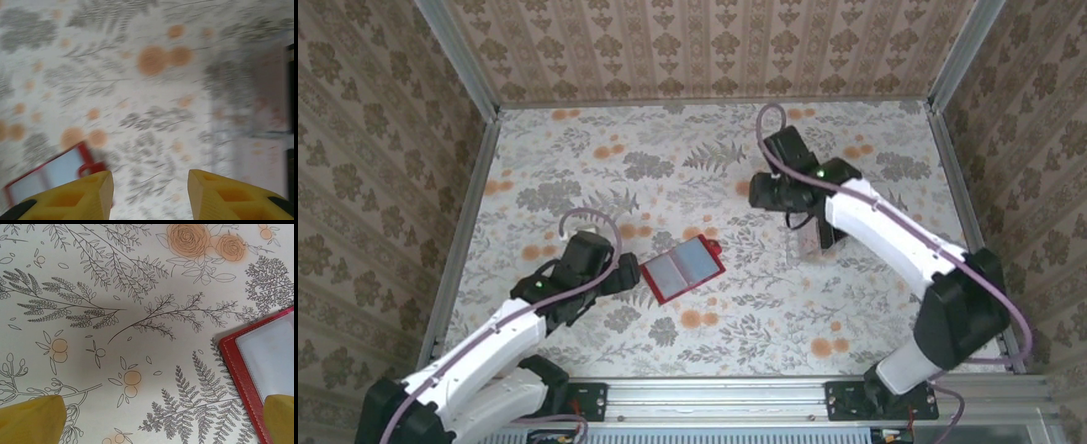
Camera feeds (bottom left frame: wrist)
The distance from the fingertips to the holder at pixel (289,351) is 14.7 cm.
